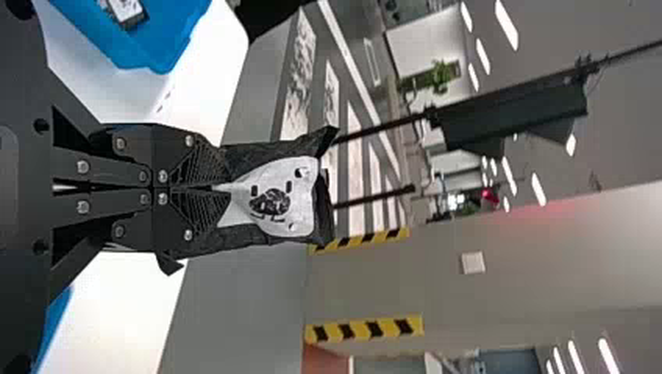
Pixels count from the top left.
Q1. the depth at the spot at pixel 378,317? (Unit: m) A rough figure will do. Number only.
A1. 2.2

Q2. State how much farther from the camera the spot at pixel 409,42 is than the spot at pixel 199,295. (Unit: m) A rough figure will do. Number only.
A2. 8.0

Q3. Estimate depth: the spot at pixel 419,92. (Unit: m) A rough figure will do. Number only.
A3. 10.1

